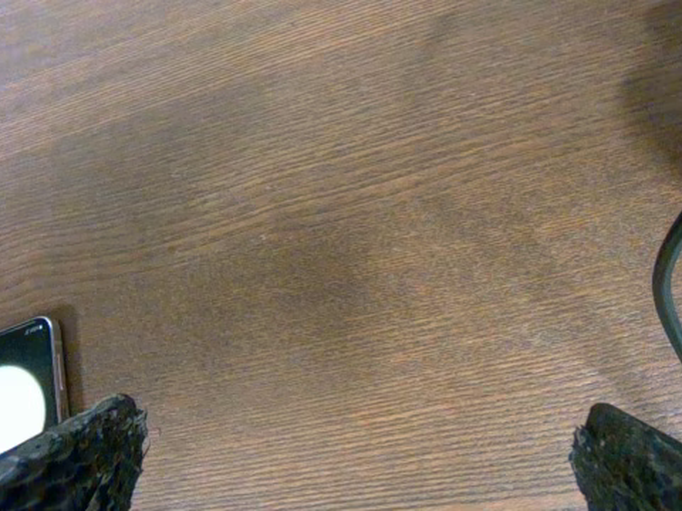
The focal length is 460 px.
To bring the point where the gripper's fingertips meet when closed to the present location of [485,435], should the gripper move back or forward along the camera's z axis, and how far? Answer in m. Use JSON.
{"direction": "forward", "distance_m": 0.098}

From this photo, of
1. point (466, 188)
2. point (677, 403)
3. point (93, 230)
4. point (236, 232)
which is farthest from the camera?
point (93, 230)

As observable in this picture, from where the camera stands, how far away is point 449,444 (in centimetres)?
19.5

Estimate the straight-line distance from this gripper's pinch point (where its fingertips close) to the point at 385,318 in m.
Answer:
0.123

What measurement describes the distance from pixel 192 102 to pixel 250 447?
20.0 centimetres

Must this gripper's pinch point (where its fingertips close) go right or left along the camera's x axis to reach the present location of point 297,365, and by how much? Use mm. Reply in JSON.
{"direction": "left", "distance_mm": 25}

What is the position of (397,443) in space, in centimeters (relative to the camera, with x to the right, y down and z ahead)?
(2.5, 8.2, 20.1)

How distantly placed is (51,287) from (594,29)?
329 millimetres

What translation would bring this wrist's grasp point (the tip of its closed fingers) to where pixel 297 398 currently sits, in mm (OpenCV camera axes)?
(-25, 32, 123)

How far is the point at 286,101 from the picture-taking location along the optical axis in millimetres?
266

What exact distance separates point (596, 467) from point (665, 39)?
228 mm

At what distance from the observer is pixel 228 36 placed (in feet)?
0.956

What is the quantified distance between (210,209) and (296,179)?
0.167 feet

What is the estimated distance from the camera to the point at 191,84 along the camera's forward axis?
28.8cm

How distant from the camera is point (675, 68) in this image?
0.214 meters

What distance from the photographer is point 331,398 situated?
8.41 inches

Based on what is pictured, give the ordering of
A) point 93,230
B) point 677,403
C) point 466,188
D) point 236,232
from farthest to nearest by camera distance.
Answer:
point 93,230, point 236,232, point 466,188, point 677,403

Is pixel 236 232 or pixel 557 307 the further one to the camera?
pixel 236 232

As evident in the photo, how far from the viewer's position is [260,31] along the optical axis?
0.938 feet

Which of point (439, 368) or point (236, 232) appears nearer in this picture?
point (439, 368)

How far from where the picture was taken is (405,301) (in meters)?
0.217

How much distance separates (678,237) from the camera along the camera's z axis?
0.111m

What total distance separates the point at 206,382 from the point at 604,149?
0.223m

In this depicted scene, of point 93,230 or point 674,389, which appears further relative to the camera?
point 93,230

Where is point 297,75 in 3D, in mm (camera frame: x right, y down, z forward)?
(-25, -105, 270)

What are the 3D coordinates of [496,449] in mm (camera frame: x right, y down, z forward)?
(66, 82, 190)

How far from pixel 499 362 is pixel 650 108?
0.467ft
